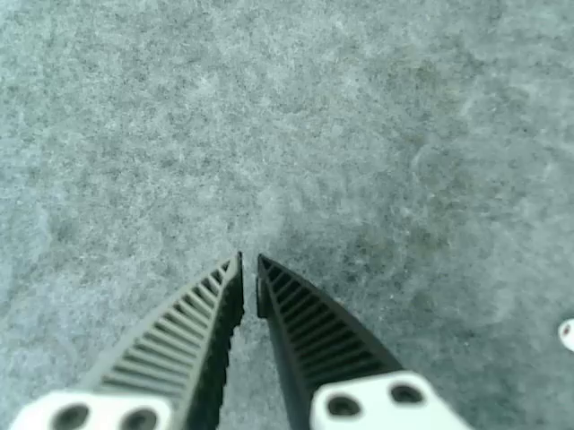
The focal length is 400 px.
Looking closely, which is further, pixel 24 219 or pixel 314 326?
pixel 24 219

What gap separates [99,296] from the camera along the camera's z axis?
0.578 ft

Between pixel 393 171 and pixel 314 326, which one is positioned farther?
pixel 393 171

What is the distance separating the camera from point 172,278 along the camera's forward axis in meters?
0.18

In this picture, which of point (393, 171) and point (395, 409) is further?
point (393, 171)

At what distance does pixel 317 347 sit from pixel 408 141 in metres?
0.12

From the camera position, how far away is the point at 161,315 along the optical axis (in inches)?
3.96

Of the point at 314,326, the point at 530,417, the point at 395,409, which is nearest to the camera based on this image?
the point at 395,409

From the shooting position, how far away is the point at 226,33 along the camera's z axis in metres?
0.19

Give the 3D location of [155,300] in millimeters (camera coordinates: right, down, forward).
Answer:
(-56, 36, 175)

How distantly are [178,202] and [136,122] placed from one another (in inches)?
1.69

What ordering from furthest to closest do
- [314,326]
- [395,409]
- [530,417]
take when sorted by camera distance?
1. [530,417]
2. [314,326]
3. [395,409]

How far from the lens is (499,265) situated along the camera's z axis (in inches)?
6.55

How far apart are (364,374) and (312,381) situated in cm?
1.1

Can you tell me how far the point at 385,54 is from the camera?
0.609 ft

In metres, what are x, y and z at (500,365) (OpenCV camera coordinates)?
(0.085, 0.059, 0.160)

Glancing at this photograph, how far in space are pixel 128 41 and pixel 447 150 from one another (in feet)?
0.51

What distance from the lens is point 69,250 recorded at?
0.18m

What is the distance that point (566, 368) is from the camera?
0.16 metres

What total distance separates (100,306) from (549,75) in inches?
8.68

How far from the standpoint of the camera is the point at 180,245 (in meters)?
0.18

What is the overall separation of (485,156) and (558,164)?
0.03 meters

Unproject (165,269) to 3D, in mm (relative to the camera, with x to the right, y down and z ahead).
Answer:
(-53, 23, 177)
